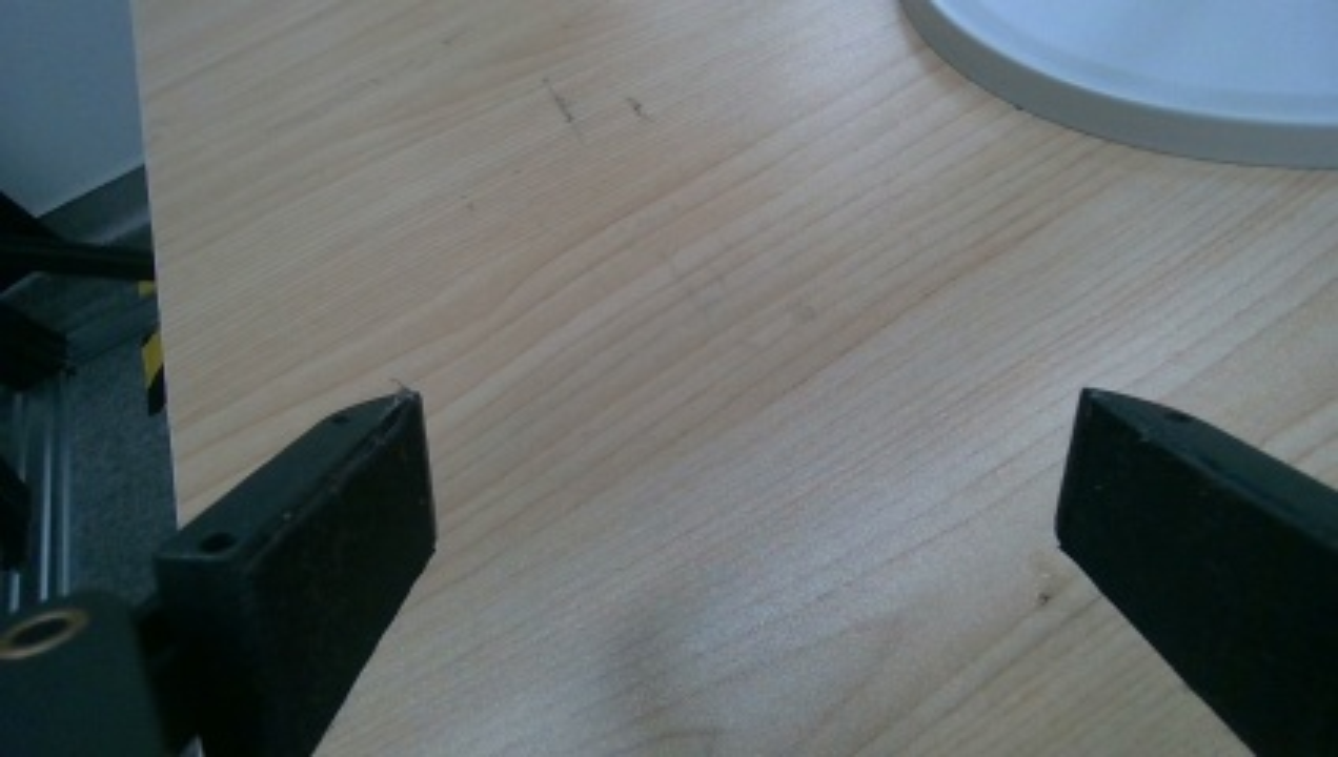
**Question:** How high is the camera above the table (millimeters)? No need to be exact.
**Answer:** 146

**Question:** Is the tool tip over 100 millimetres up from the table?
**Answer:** No

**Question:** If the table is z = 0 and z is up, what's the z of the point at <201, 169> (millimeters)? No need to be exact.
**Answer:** 0

